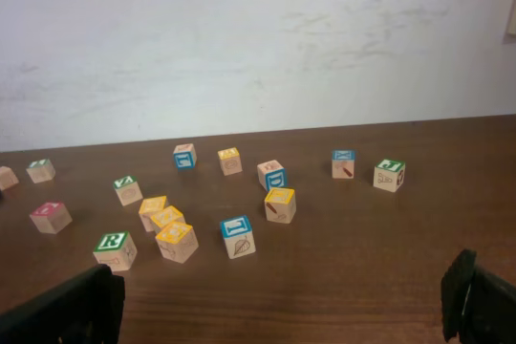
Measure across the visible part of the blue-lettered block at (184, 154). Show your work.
True size: about 4.4 cm
Edges: (183, 144), (187, 169)
Apparent size = sqrt((187 - 183)^2 + (169 - 144)^2) = 25 px
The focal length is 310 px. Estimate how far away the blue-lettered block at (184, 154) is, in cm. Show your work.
Depth = focal length * true size / apparent size = 310 * 4.4 / 25 = 54.6 cm
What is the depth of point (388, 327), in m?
0.253
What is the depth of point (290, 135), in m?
0.614
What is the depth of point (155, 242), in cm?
37.9
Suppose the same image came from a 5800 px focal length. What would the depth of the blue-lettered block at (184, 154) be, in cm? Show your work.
Depth = focal length * true size / apparent size = 5800 * 4.4 / 25 = 1020.8 cm
